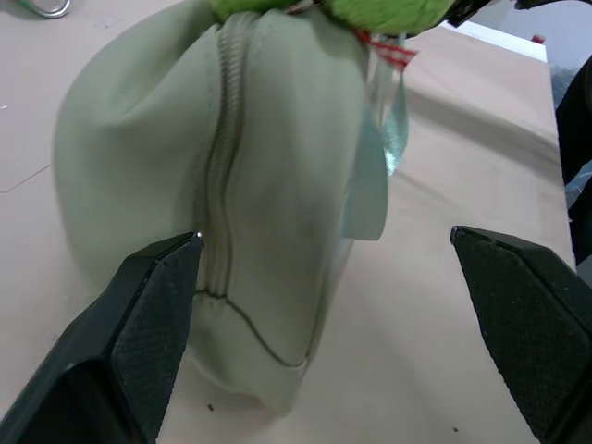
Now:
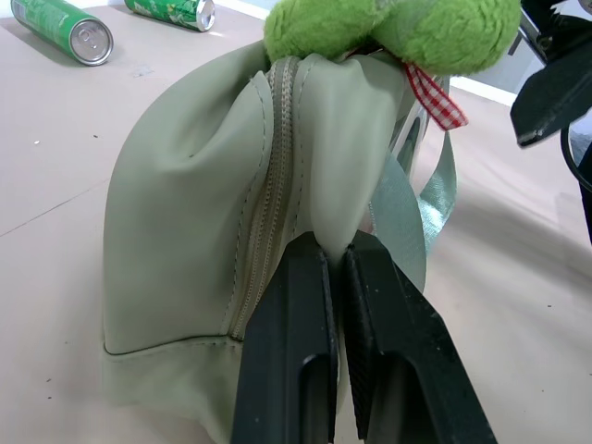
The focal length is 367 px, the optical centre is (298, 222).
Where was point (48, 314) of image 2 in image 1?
[39, 274]
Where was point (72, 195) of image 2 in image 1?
[48, 158]
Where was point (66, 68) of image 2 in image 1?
[23, 22]
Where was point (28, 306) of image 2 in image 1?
[18, 268]
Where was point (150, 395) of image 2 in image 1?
hidden
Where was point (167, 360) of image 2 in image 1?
hidden
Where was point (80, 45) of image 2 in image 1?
out of view
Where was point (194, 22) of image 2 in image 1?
out of view
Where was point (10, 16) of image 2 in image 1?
out of view
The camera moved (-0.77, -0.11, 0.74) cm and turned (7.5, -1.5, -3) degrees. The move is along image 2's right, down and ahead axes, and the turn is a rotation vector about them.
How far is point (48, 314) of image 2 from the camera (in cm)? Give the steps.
Match in image 1: (39, 274)
Lens distortion: small
Without the rotation = (39, 274) rotated by (-7.5, 1.5, 3) degrees = (43, 309)
Disparity in x = 43 - 48 = -5 px, too small to triangulate
Estimated depth ≈ 18.9 cm
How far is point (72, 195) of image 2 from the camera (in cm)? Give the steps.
Match in image 1: (48, 158)
Lens distortion: small
Without the rotation = (48, 158) rotated by (-7.5, 1.5, 3) degrees = (68, 195)
Disparity in x = 68 - 72 = -4 px, too small to triangulate
Estimated depth ≈ 25.5 cm
